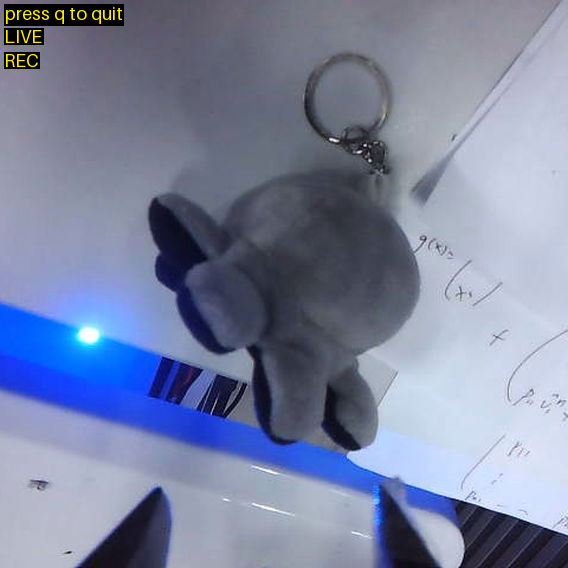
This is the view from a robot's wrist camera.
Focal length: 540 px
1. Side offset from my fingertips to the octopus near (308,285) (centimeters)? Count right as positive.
+0.5
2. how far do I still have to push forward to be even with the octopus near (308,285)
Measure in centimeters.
4.7
